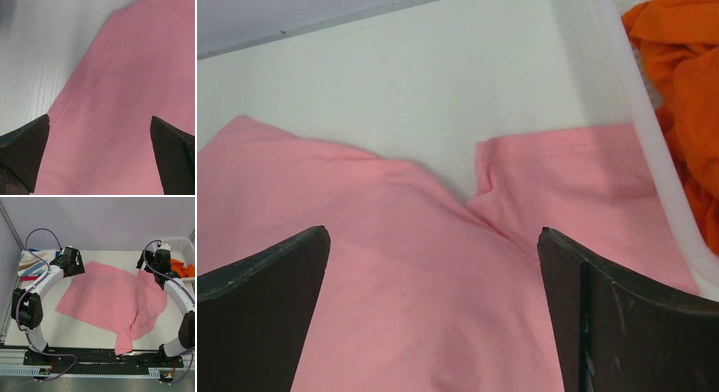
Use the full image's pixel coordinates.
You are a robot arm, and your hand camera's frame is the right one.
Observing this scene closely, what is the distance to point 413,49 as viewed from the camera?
1.317 feet

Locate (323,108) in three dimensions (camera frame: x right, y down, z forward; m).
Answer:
(-0.162, -0.104, 0.410)

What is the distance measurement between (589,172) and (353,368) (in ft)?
0.970

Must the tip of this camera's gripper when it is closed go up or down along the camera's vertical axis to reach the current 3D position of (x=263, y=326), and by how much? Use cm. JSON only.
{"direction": "down", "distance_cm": 2.0}

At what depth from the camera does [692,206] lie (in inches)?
10.19

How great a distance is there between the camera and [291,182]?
399 mm

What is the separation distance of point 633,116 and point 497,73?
17.8cm

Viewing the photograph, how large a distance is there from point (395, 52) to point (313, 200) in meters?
0.195

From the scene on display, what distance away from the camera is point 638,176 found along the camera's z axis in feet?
1.058

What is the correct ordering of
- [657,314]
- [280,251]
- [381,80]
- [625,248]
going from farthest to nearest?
[381,80], [625,248], [280,251], [657,314]

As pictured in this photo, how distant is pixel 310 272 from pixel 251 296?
0.037m

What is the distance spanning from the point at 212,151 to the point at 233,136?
0.035m

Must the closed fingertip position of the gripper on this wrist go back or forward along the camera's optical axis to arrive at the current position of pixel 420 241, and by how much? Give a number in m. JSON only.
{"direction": "forward", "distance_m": 0.202}

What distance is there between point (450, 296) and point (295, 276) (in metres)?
0.234

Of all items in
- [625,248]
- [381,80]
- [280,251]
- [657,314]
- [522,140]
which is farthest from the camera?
[381,80]

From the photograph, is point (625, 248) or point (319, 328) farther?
point (319, 328)

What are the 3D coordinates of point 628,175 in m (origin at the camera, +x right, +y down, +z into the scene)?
(0.156, -0.019, 0.324)

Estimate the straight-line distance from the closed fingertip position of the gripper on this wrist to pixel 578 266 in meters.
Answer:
0.066

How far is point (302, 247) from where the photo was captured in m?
0.122

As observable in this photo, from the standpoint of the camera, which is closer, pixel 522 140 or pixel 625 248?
pixel 625 248

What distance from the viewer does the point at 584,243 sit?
1.050 feet

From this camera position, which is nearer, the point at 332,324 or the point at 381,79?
the point at 332,324

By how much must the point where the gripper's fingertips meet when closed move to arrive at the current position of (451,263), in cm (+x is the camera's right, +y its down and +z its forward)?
(0.6, 4.8, 19.2)

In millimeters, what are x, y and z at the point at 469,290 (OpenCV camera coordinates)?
(10, 90, 332)

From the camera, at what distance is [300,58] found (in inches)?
17.10

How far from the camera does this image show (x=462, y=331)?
326 millimetres

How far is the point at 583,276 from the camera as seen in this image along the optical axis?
0.099 metres
